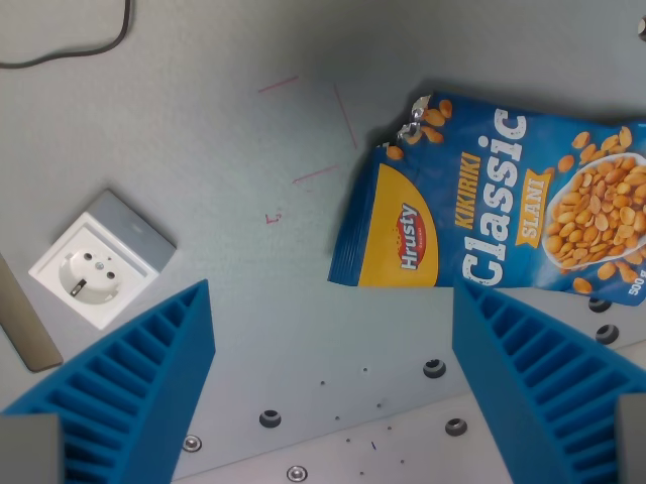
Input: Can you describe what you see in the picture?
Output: A blue and yellow snack bag, a white socket, a dark cable and a brownish strip lie on a grey surface, with blue gripper fingers at the bottom corners.
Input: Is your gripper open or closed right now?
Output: My gripper is open.
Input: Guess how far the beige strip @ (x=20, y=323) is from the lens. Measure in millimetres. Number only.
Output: 470
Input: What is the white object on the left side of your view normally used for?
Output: Plugging in electrical devices
